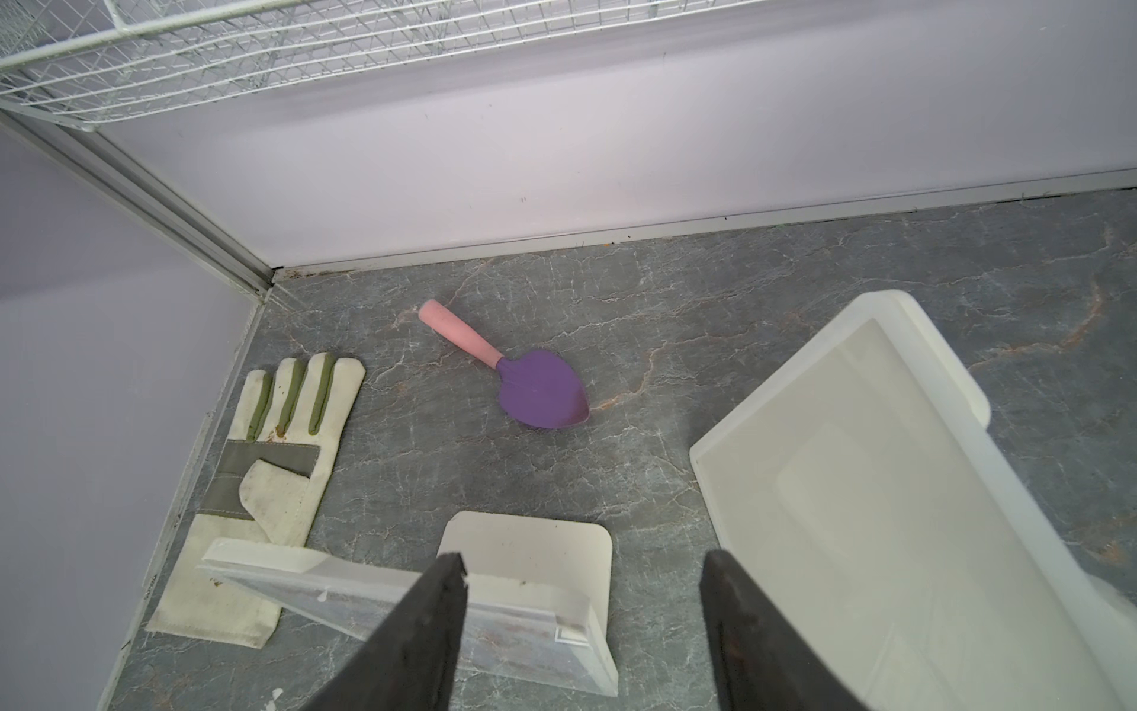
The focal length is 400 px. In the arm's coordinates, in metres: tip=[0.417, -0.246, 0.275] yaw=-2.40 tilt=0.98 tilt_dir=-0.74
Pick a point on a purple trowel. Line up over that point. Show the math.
Purple trowel: pixel (542, 396)
Spot straight below the gripper: (616, 583)
Offset right in the picture ≈ -0.064 m
Offset up in the picture ≈ 0.152 m
Picture right, in the arm's axes = (cos(yaw), sin(yaw)) = (cos(-2.40), sin(-2.40)) = (-0.737, -0.675)
Picture up, in the arm's axes = (-sin(yaw), cos(yaw)) = (0.675, -0.737)
Move = offset right × picture right + offset up × picture up = -0.064 × (-0.737, -0.675) + 0.152 × (0.675, -0.737) = (0.150, -0.069) m
Goal = tip + move = (0.417, -0.246) + (0.150, -0.069) = (0.567, -0.315) m
Distance to move = √(0.150² + (-0.069)²) = 0.165 m
Lined up before moving (within 0.02 m)? 0.165 ≥ 0.02, so no
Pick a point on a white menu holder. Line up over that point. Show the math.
White menu holder: pixel (539, 564)
Spot straight below the gripper: (616, 583)
Offset right in the picture ≈ -0.064 m
Offset up in the picture ≈ 0.013 m
Picture right, in the arm's axes = (cos(yaw), sin(yaw)) = (cos(-2.40), sin(-2.40)) = (-0.737, -0.675)
Picture up, in the arm's axes = (-sin(yaw), cos(yaw)) = (0.675, -0.737)
Move = offset right × picture right + offset up × picture up = -0.064 × (-0.737, -0.675) + 0.013 × (0.675, -0.737) = (0.056, 0.034) m
Goal = tip + move = (0.417, -0.246) + (0.056, 0.034) = (0.473, -0.212) m
Distance to move = √(0.056² + 0.034²) = 0.066 m
Lined up before moving (within 0.02 m)? 0.066 ≥ 0.02, so no
